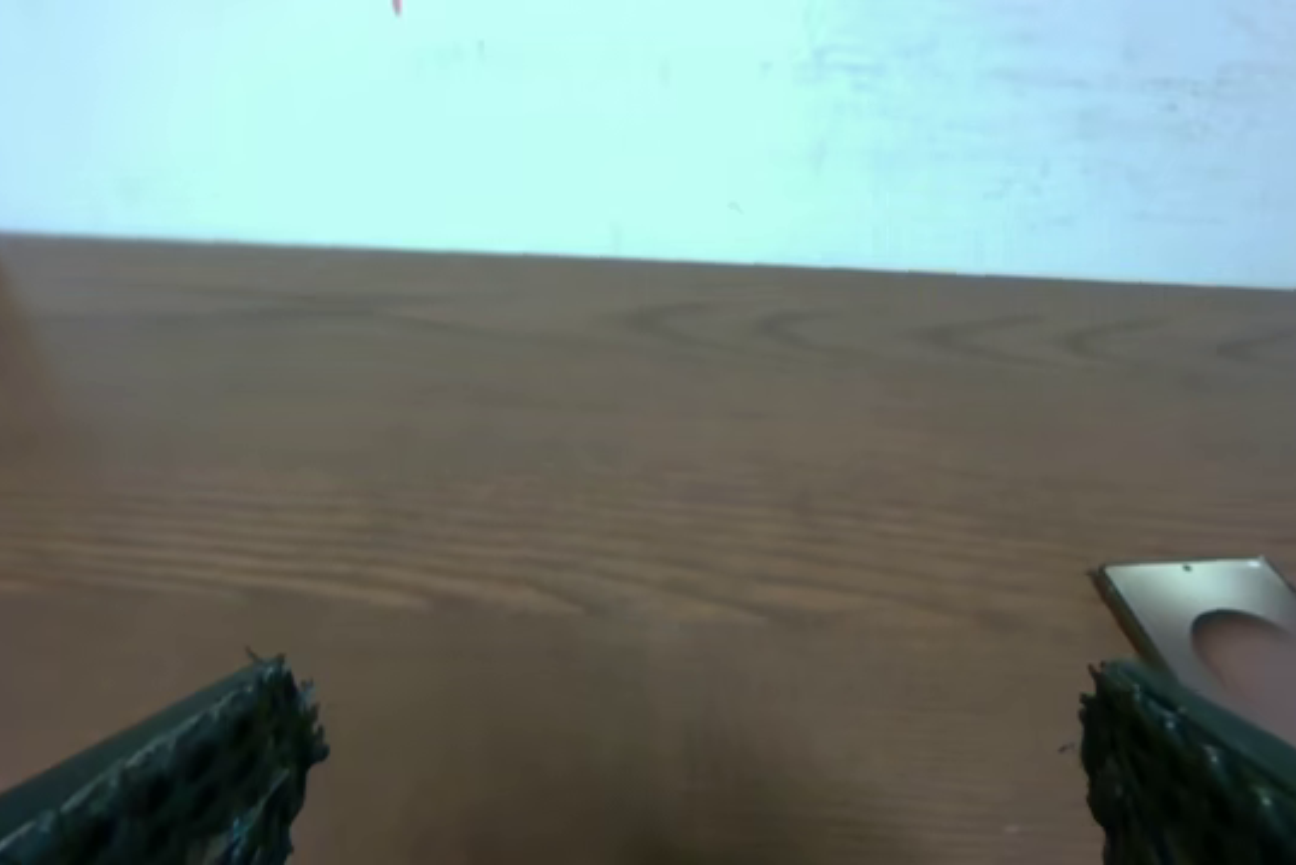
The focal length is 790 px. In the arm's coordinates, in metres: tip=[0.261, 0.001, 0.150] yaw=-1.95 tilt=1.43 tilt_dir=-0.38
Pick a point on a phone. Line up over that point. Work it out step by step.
Phone: at (1256, 649)
Spot straight below the gripper: below the picture
Error right in the picture ≈ 0.224 m
Error up in the picture ≈ 0.141 m
Picture right, in the arm's axes = (cos(yaw), sin(yaw)) = (cos(-1.95), sin(-1.95)) = (-0.370, -0.929)
Picture up, in the arm's axes = (-sin(yaw), cos(yaw)) = (0.929, -0.370)
Move = error right × picture right + error up × picture up = 0.224 × (-0.370, -0.929) + 0.141 × (0.929, -0.370) = (0.048, -0.260) m
New position = tip + move = (0.261, 0.001) + (0.048, -0.260) = (0.309, -0.259) m
Length of the move = √(0.048² + (-0.260)²) = 0.264 m
Lined up to begin with (within 0.02 m)? 0.264 ≥ 0.02, so no
